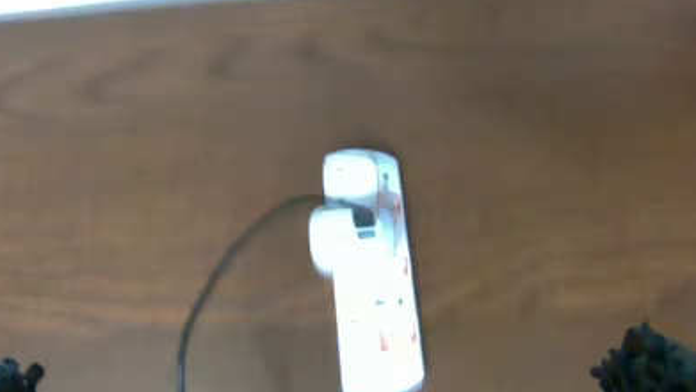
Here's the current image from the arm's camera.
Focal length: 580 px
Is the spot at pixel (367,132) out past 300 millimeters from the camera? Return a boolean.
True
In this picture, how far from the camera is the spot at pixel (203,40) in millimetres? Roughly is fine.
Around 595 millimeters.
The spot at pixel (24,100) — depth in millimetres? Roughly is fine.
The camera is 578 millimeters from the spot at pixel (24,100).
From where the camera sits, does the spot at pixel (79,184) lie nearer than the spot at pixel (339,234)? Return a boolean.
False
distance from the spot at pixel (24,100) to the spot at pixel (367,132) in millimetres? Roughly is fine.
That's roughly 361 millimeters.
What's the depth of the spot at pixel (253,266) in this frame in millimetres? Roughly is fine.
Roughly 518 millimeters from the viewpoint.
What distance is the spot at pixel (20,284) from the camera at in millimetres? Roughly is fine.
It's about 516 millimeters away.
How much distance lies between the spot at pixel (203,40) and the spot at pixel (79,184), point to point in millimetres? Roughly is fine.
roughly 195 millimeters
